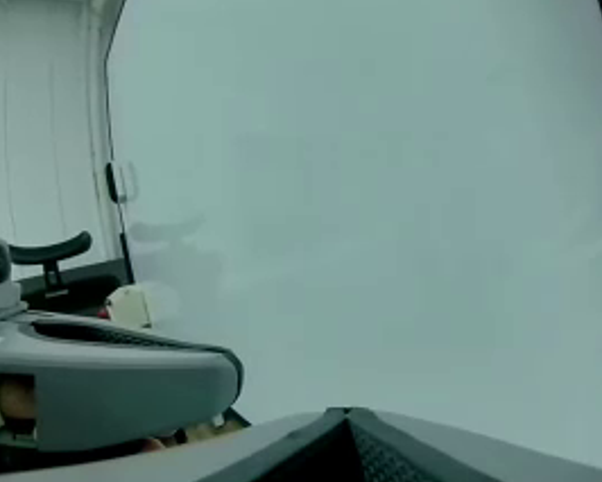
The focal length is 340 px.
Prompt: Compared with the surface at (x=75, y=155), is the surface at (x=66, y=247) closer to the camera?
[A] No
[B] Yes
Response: B

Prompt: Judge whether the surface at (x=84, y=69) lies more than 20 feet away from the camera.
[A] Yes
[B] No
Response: B

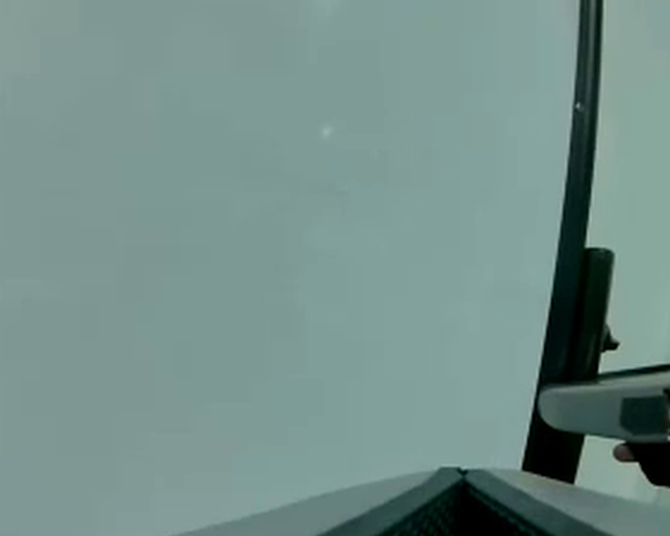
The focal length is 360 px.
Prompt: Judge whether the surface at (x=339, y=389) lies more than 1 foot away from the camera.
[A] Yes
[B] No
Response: B

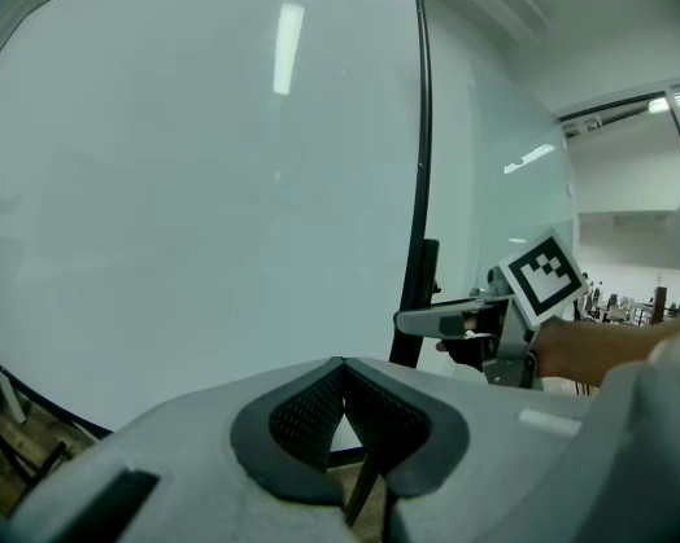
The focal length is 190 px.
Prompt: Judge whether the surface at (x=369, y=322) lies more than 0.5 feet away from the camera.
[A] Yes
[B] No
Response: A

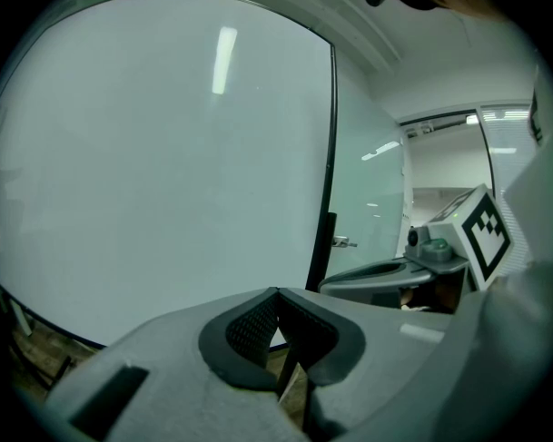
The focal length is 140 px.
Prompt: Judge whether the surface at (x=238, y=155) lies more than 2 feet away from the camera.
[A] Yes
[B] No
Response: B

